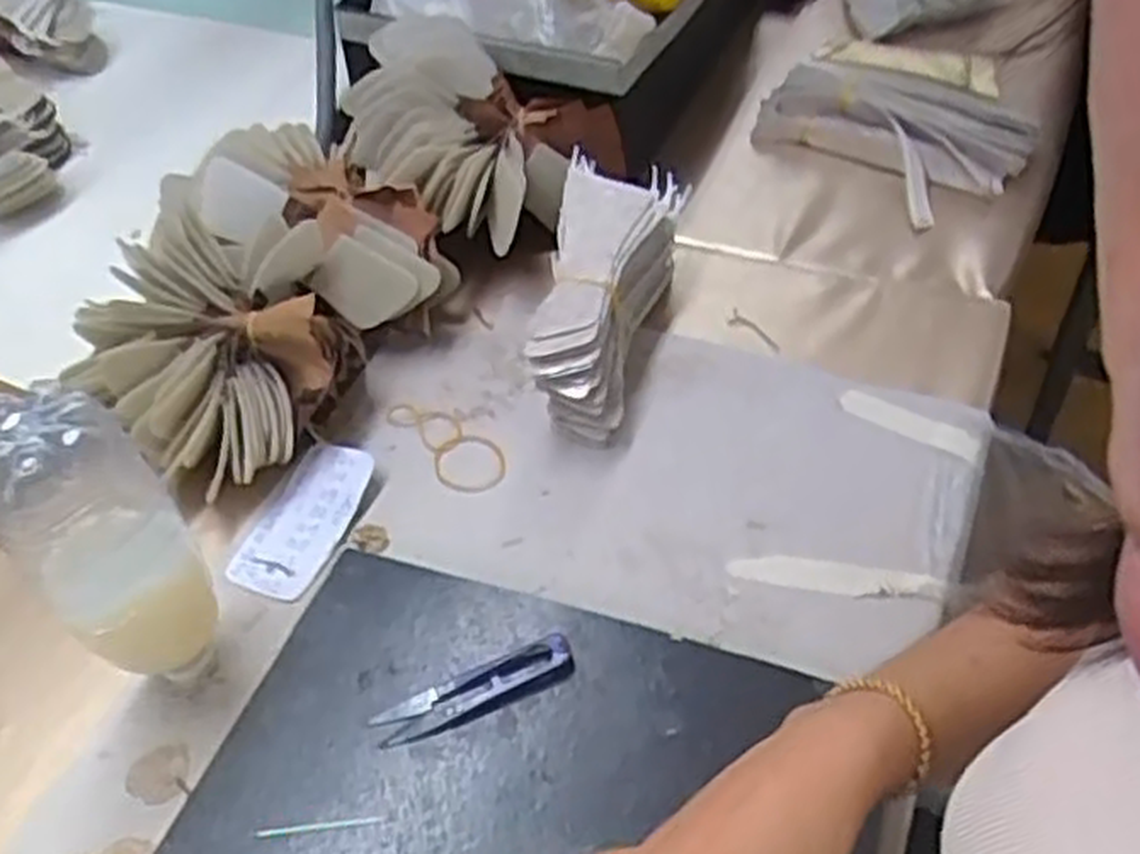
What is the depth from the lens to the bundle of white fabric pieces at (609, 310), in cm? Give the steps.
Edge pixels: (656, 168), (588, 441)
Actual span across the view ~ 18.4 cm
Span in the image = sqrt((656 - 588)**2 + (441 - 168)**2) = 281 px
Focal length ~ 1080 px
Depth = focal length * actual span / span in the image = 1080 * 18.4 / 281 = 70.7 cm
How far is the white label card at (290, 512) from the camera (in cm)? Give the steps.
Edge pixels: (354, 448), (257, 594)
Actual span across the view ~ 10.4 cm
Span in the image = sqrt((354 - 257)**2 + (594 - 448)**2) = 175 px
Depth = focal length * actual span / span in the image = 1080 * 10.4 / 175 = 64.2 cm
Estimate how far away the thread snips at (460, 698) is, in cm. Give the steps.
Edge pixels: (378, 745), (572, 654)
Actual span across the view ~ 10.6 cm
Span in the image = sqrt((572 - 378)**2 + (745 - 654)**2) = 214 px
Depth = focal length * actual span / span in the image = 1080 * 10.6 / 214 = 53.5 cm
